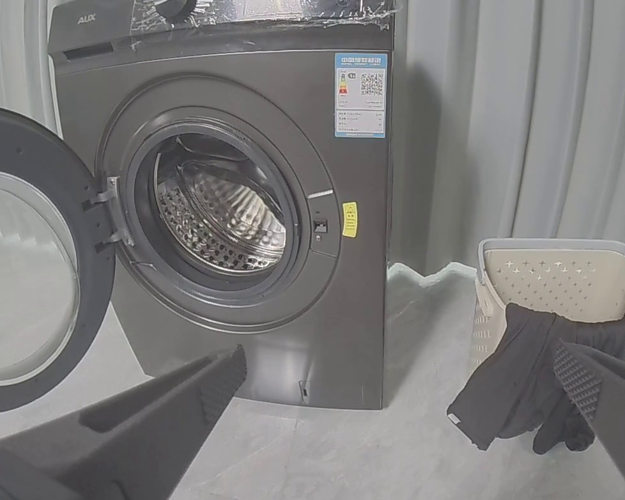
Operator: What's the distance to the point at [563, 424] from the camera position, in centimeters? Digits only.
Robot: 47.5
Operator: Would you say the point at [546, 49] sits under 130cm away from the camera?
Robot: Yes.
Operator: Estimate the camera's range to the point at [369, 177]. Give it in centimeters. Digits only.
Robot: 44.4
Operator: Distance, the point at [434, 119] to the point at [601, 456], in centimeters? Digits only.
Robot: 95.5
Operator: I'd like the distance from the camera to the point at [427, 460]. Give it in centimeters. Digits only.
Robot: 60.4
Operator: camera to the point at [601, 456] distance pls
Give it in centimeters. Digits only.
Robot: 48.2
